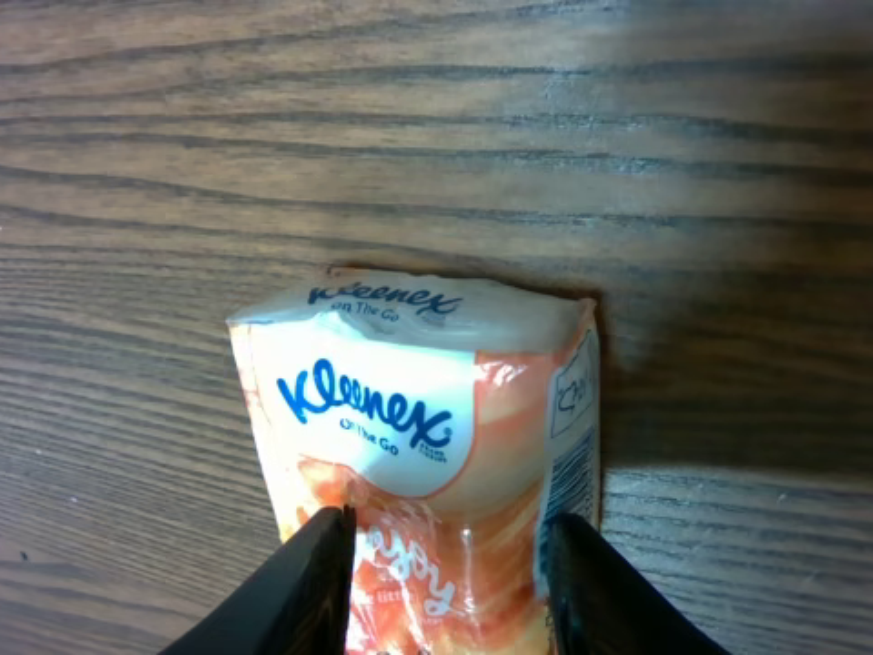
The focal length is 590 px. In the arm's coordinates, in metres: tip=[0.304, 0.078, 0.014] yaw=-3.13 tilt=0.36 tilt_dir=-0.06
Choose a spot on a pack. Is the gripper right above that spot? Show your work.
Pack: at (419, 410)
Spot straight below the gripper: (450, 542)
Gap right in the picture ≈ -0.003 m
Gap up in the picture ≈ 0.026 m
Picture right, in the arm's axes = (cos(yaw), sin(yaw)) = (cos(-3.13), sin(-3.13)) = (-1.000, -0.012)
Picture up, in the arm's axes = (-sin(yaw), cos(yaw)) = (0.012, -1.000)
Move = gap right × picture right + gap up × picture up = -0.003 × (-1.000, -0.012) + 0.026 × (0.012, -1.000) = (0.003, -0.026) m
New position = tip + move = (0.304, 0.078) + (0.003, -0.026) = (0.307, 0.052) m
Distance to move = √(0.003² + (-0.026)²) = 0.026 m
Lined up (within 0.02 m)? 0.026 ≥ 0.02, so no
